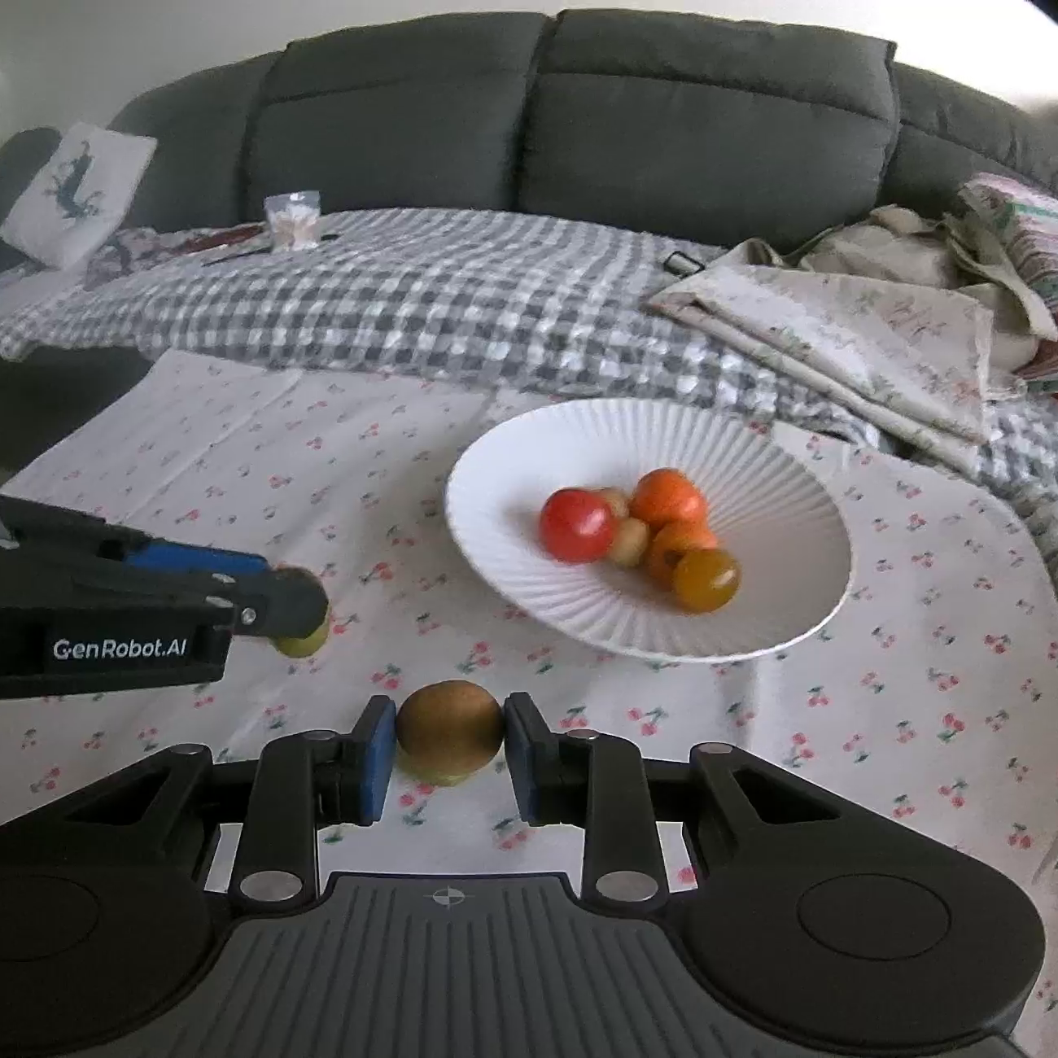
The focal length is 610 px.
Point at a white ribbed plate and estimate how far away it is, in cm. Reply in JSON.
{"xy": [776, 519], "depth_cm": 30.4}
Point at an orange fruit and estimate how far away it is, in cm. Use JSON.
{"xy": [663, 497], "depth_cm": 30.3}
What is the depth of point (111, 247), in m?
0.892
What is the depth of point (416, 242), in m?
0.674
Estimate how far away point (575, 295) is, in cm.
49.8
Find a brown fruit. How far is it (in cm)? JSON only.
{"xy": [447, 725], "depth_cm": 13.0}
